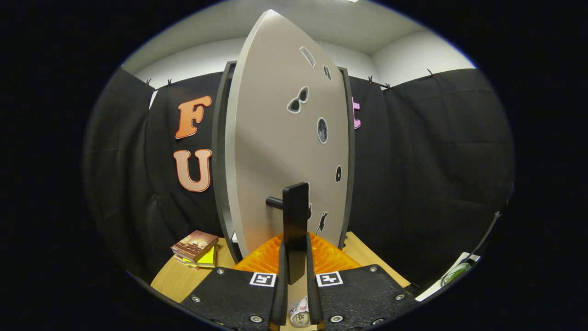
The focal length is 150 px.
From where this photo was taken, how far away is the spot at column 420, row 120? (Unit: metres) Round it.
0.75 metres.

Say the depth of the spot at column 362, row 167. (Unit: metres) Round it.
0.95 metres, roughly.

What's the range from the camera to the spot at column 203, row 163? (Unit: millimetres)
Somewhere near 764 millimetres.

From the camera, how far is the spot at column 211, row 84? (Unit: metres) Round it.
0.73 metres from the camera.

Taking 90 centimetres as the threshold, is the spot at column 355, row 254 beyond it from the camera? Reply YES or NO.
NO

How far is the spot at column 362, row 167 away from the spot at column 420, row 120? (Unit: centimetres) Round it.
Estimated: 63 centimetres.

